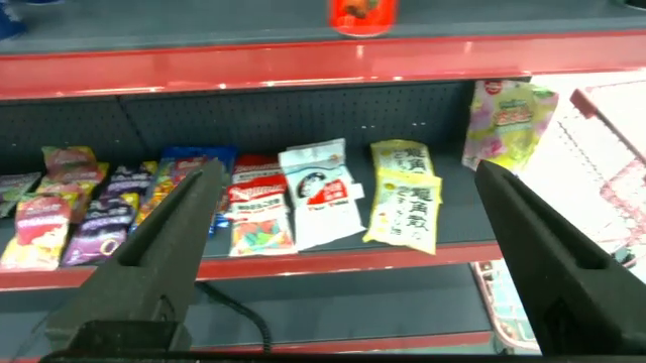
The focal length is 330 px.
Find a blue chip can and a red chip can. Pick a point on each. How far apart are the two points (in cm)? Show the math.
Blue chip can: at (16, 25), depth ≈ 34.1 cm
Red chip can: at (361, 18), depth ≈ 31.5 cm
Difference in the image plane ≈ 35.2 cm
Depth difference = 34.1 - 31.5 = 2.6 cm
Total distance = √(difference in the image plane² + depth difference²) = √(35.2² + 2.6²) = 35.3 cm
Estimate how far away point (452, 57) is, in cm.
33.5
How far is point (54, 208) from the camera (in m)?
0.680
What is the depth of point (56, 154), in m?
0.795
